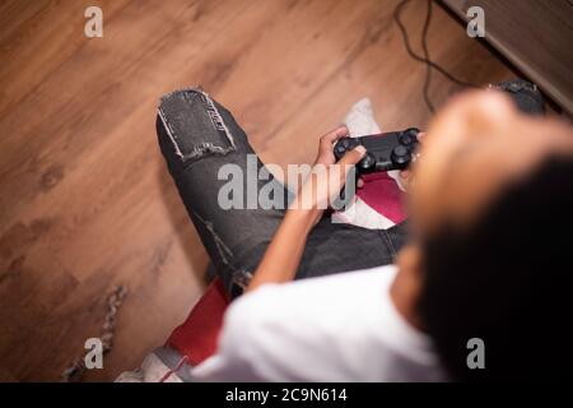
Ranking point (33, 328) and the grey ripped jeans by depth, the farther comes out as point (33, 328).
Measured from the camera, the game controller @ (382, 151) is 1.34 metres away.
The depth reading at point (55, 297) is 1.62 metres.
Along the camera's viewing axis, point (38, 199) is 1.67 metres out.
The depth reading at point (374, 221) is 1.40 metres.
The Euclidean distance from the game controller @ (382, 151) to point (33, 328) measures 0.82 metres.
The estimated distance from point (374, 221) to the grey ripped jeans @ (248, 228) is 0.26 metres.
